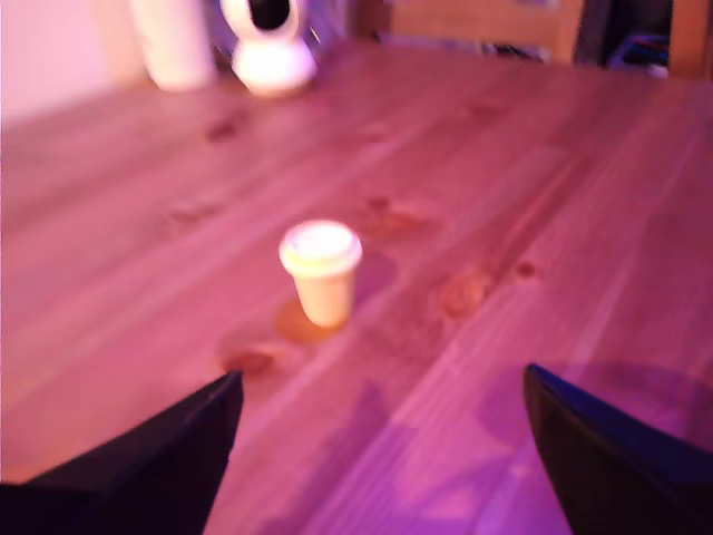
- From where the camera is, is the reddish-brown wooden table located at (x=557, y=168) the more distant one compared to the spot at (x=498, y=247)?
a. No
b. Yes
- b. Yes
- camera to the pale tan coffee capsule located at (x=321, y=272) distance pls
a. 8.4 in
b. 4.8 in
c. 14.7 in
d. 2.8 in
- a. 8.4 in
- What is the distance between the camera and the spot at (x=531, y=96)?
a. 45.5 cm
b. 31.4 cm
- a. 45.5 cm
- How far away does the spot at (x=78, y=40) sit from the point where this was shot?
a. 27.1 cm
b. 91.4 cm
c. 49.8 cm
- c. 49.8 cm
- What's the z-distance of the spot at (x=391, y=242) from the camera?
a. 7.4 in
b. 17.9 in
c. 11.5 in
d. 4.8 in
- c. 11.5 in
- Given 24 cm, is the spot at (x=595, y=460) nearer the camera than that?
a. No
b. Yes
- b. Yes
